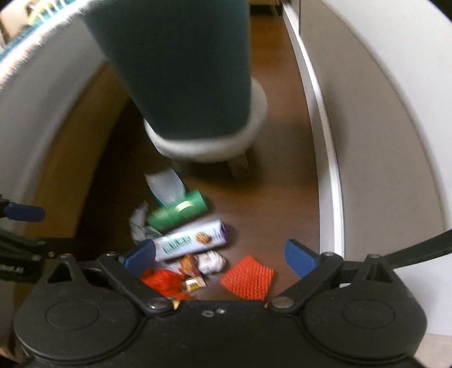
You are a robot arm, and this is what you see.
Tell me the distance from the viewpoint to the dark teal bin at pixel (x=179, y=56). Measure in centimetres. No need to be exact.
Approx. 21cm.
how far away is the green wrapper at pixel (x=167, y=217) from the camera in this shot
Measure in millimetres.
Approx. 472mm.
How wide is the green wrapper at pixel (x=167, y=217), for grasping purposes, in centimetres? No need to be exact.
Approx. 5cm.
